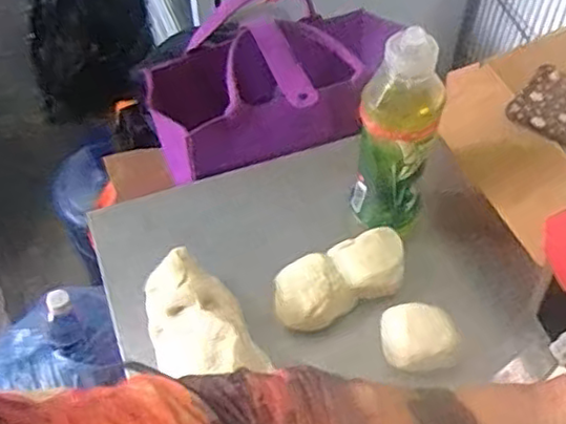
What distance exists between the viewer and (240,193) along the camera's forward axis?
2.412 ft

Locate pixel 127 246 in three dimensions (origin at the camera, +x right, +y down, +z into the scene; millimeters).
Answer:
(-159, 35, 710)

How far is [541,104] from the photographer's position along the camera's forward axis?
0.67 metres

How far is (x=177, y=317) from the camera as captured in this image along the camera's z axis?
1.947 feet

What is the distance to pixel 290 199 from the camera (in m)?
0.73

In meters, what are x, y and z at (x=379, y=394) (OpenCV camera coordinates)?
(0.053, 0.099, 0.378)

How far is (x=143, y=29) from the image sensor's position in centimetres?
184.9

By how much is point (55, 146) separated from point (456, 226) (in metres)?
1.36

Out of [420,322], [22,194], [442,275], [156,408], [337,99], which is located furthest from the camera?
[22,194]

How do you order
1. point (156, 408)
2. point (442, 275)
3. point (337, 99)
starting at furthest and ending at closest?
point (337, 99)
point (442, 275)
point (156, 408)

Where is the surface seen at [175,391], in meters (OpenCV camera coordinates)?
(-0.053, 0.090, 0.345)

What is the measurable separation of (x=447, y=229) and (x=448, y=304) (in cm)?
7.8

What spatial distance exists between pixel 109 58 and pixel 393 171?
1.31m

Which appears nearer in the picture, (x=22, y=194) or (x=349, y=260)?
(x=349, y=260)

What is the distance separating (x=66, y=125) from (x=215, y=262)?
1250mm

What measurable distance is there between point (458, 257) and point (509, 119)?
0.14m

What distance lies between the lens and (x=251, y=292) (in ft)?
2.31

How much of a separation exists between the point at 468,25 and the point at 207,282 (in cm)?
101.9

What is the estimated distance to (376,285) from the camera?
2.082 feet

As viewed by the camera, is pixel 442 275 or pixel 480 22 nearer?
pixel 442 275

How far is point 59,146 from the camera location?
5.889 feet

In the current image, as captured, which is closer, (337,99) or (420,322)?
(420,322)

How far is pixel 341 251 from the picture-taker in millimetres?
648
